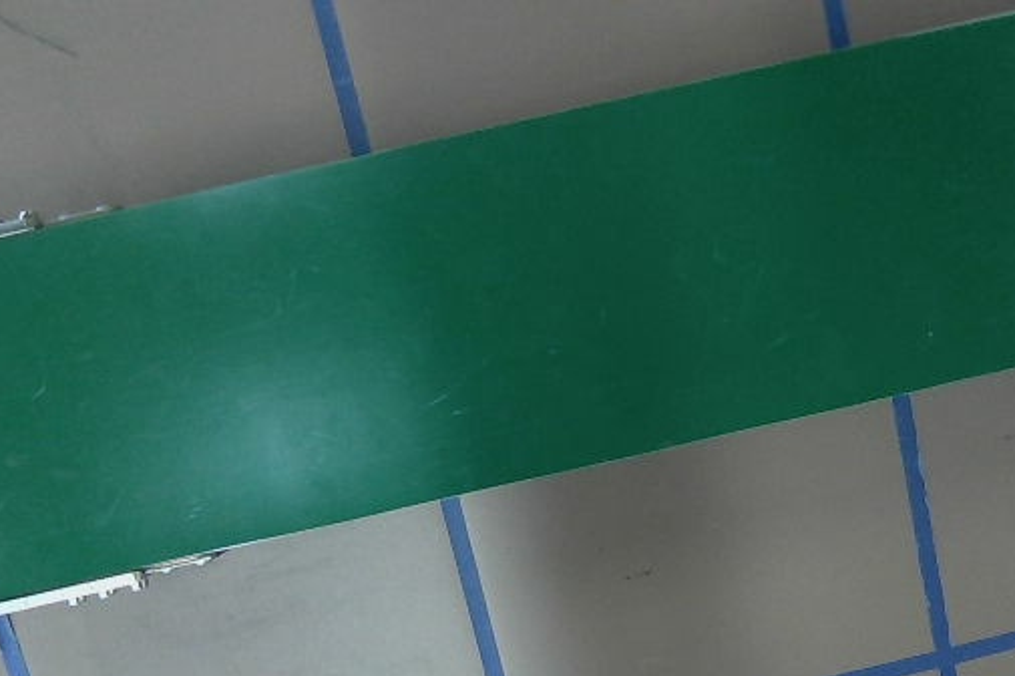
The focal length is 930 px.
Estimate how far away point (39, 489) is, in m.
0.403
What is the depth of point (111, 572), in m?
0.408
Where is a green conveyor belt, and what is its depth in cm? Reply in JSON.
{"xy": [316, 347], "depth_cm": 40.1}
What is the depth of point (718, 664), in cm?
50.0
